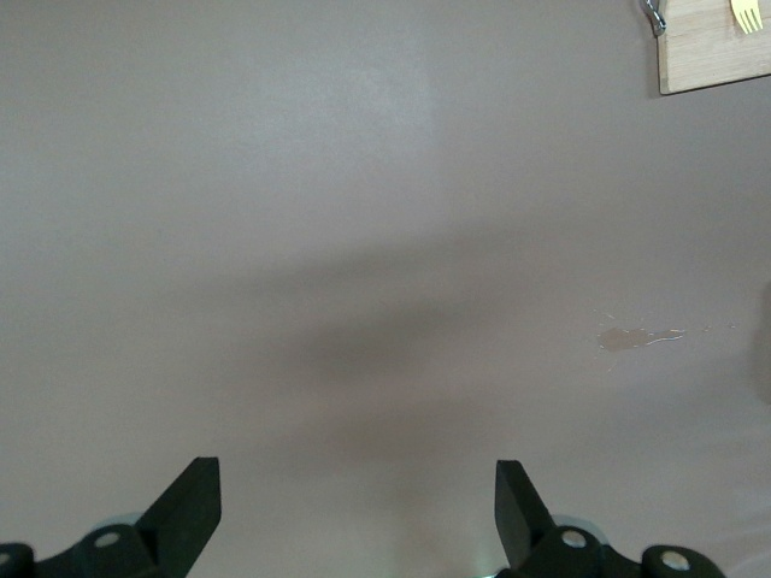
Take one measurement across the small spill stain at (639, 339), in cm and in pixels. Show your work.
Physical size ≈ 10.0 cm
Edges: (598, 339), (674, 339)
Size in pixels = 674 - 598 = 76 px
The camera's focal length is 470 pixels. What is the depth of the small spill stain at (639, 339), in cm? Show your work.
Distance = focal length * physical size / size in pixels = 470 * 10.0 / 76 = 61.8 cm
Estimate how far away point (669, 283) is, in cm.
56.7
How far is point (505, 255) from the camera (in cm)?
54.4
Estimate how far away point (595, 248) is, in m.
0.549
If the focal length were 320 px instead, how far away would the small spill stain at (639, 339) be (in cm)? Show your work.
Distance = focal length * physical size / size in pixels = 320 * 10.0 / 76 = 42.1 cm
